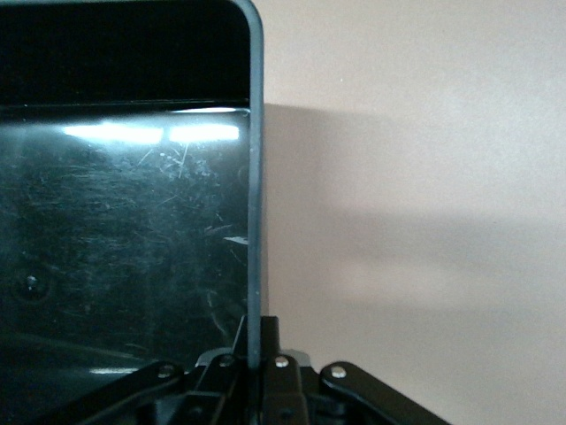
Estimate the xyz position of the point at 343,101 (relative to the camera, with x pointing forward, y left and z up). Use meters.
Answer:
(0.200, -0.034, 0.066)

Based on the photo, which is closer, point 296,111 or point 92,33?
point 92,33

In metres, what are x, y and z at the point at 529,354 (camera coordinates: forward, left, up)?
(0.225, -0.162, -0.093)

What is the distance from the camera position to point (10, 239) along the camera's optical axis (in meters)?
0.22

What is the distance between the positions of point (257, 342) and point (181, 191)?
0.13 metres

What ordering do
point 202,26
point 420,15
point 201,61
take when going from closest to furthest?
1. point 202,26
2. point 201,61
3. point 420,15

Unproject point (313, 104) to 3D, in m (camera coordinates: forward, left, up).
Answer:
(0.201, -0.017, 0.064)

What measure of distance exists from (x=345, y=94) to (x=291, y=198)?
69 millimetres

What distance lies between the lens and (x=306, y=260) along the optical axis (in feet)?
0.71

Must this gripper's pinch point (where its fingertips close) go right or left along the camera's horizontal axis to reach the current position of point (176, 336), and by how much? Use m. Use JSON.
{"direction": "left", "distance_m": 0.060}

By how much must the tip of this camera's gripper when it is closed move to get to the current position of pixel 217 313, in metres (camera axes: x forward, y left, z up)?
(0.055, 0.032, -0.004)

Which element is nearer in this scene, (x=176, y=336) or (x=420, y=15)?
(x=420, y=15)

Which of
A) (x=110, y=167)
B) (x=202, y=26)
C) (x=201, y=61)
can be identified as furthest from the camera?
(x=110, y=167)

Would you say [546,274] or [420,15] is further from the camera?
[546,274]

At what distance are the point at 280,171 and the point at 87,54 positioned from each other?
111 millimetres

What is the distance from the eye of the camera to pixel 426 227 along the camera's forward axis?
0.21 meters

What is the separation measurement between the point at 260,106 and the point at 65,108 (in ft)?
0.55

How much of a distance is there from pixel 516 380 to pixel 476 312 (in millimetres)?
57

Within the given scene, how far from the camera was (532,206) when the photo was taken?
0.21m

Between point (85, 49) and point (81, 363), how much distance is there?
0.645 ft

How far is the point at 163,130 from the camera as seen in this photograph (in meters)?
0.21

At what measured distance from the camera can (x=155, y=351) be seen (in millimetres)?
224

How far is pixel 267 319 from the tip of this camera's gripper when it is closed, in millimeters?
18

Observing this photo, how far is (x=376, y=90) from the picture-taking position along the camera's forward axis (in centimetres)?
19.9

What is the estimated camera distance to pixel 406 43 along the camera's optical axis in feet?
0.64

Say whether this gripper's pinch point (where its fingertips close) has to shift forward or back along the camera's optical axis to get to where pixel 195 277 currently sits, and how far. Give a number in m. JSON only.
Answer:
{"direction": "forward", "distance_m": 0.054}

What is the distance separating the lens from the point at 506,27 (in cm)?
19.2
